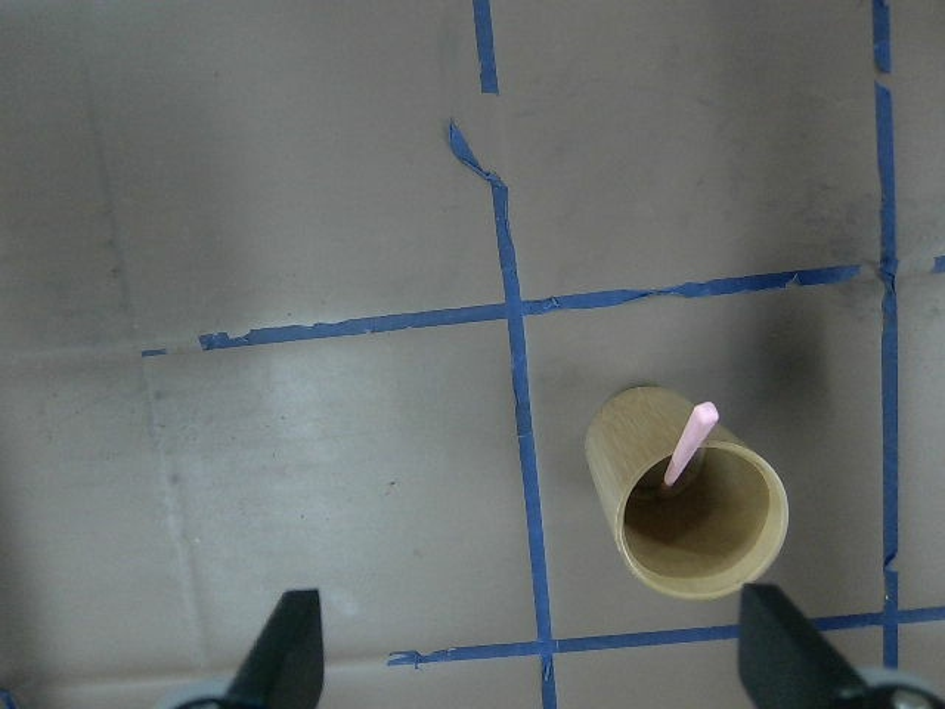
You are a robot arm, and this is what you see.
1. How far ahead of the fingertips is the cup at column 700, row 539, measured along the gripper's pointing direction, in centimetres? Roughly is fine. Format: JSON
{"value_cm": 22}
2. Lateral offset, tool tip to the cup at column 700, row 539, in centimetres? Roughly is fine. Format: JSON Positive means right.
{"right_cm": 11}
